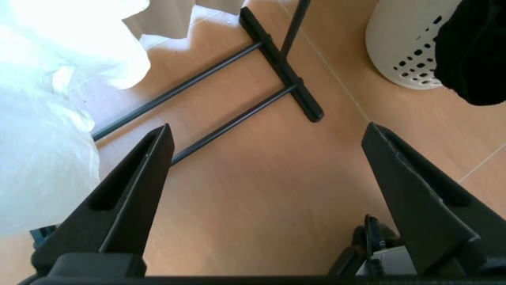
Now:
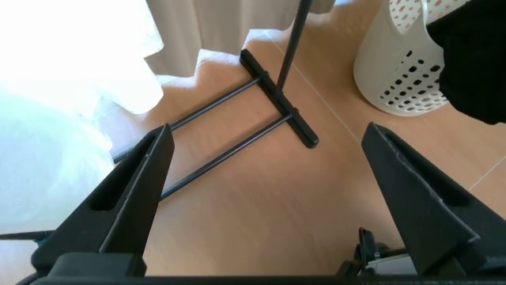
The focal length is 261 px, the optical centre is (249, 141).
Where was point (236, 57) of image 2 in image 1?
[235, 17]
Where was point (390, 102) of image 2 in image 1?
[405, 74]
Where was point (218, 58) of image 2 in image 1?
[215, 17]
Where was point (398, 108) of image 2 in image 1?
[412, 80]
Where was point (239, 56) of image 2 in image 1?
[239, 16]
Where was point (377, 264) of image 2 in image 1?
[383, 255]
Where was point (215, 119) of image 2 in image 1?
[211, 88]
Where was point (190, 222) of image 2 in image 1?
[186, 198]
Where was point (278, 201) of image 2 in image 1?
[278, 178]
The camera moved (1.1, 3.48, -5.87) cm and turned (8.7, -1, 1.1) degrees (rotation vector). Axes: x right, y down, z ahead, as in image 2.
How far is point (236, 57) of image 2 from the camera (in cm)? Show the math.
Same point in image 1: (235, 17)
Lens distortion: small
Without the rotation = (235, 17) rotated by (-8.7, 1, -1.1) degrees = (238, 63)
Shift in y = 63 − 57 = 6 px, too small to triangulate
Estimated depth ≈ 92.1 cm
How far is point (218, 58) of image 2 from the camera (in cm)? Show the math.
Same point in image 1: (215, 17)
Lens distortion: small
Without the rotation = (215, 17) rotated by (-8.7, 1, -1.1) degrees = (220, 63)
Shift in y = 63 − 58 = 5 px, too small to triangulate
Estimated depth ≈ 91.7 cm
